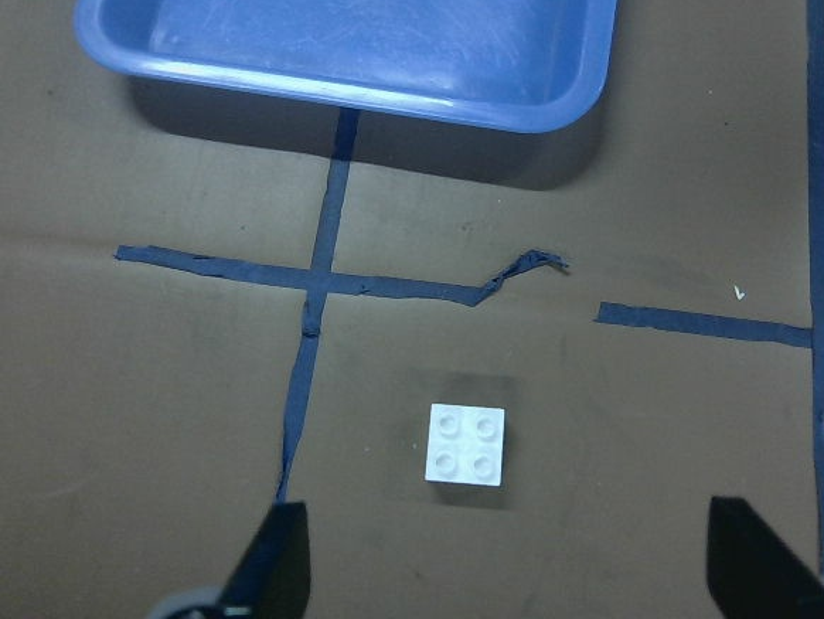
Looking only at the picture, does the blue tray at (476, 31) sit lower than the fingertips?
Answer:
no
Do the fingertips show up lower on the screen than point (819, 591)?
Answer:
no
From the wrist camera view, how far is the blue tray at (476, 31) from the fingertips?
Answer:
269 mm
